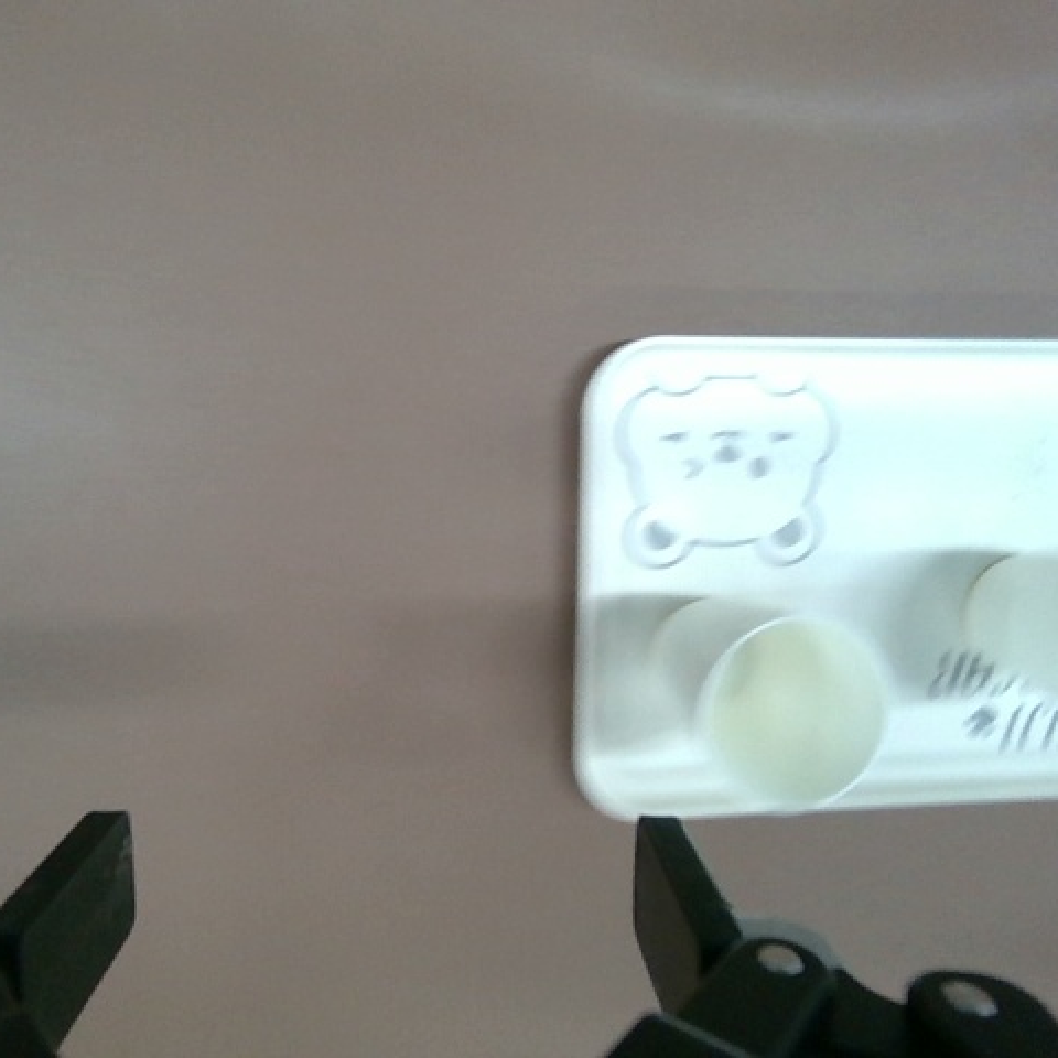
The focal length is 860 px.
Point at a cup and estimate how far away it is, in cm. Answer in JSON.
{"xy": [785, 693], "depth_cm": 40.0}
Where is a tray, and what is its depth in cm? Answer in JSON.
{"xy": [818, 474], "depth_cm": 39.5}
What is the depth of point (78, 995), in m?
0.130
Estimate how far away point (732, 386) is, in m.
0.385
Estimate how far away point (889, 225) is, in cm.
38.5
